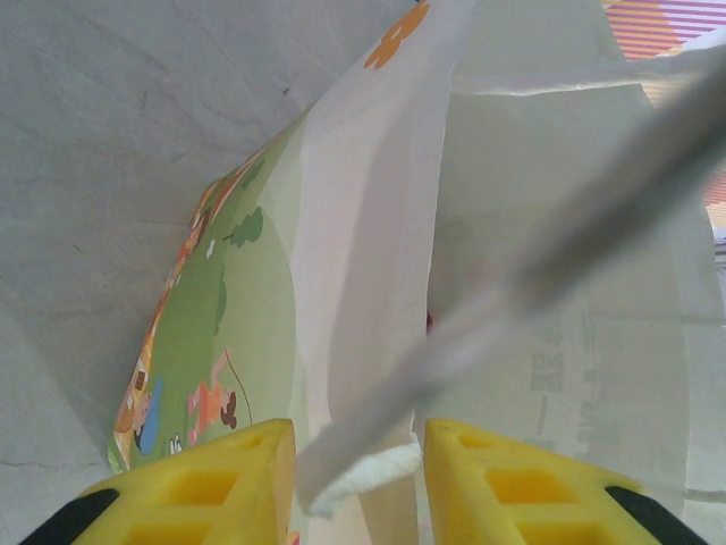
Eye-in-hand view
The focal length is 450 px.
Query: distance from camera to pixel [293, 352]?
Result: 122 millimetres.
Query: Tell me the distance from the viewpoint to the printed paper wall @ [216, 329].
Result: 167 millimetres.
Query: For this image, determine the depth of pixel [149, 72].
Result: 301 millimetres.
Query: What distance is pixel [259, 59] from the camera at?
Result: 354 millimetres.
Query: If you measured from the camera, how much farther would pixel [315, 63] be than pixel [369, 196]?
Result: 283 millimetres.
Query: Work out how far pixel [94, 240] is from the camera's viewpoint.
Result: 273 millimetres.
